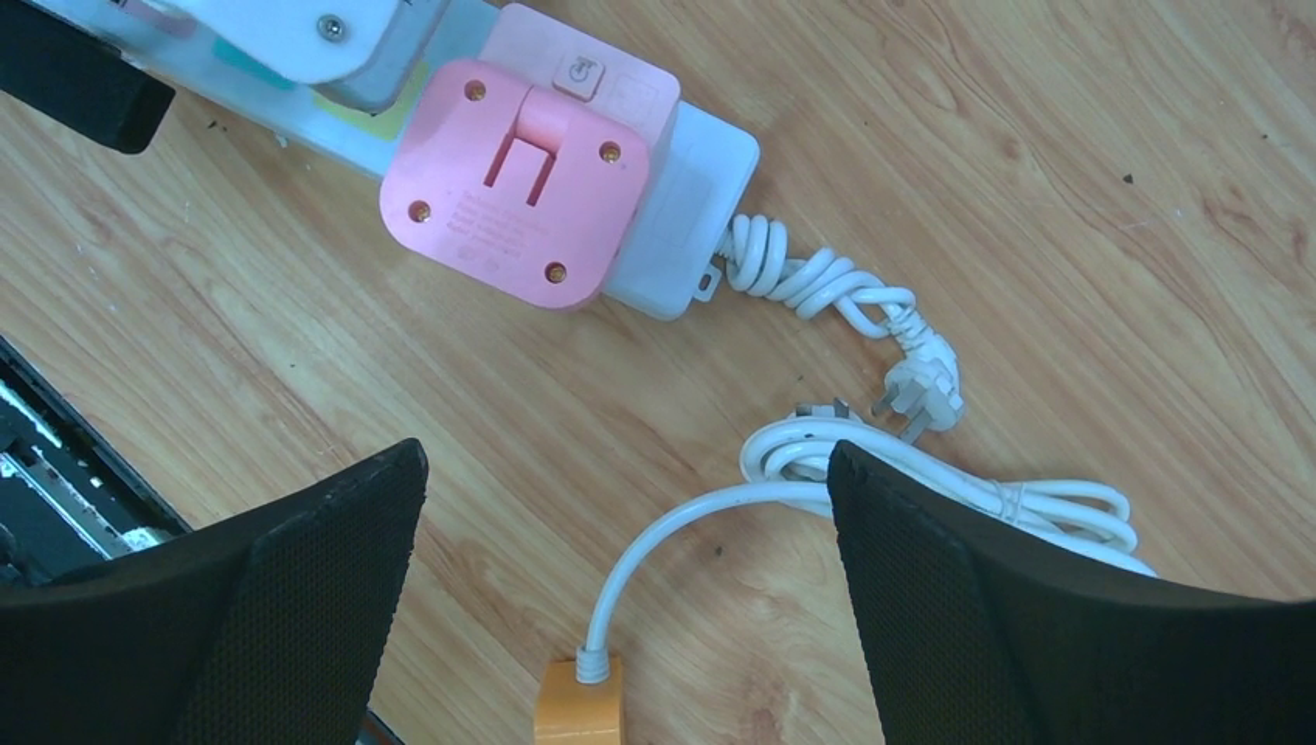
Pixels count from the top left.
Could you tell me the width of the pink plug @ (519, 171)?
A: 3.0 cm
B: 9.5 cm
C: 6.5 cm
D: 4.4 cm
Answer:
C
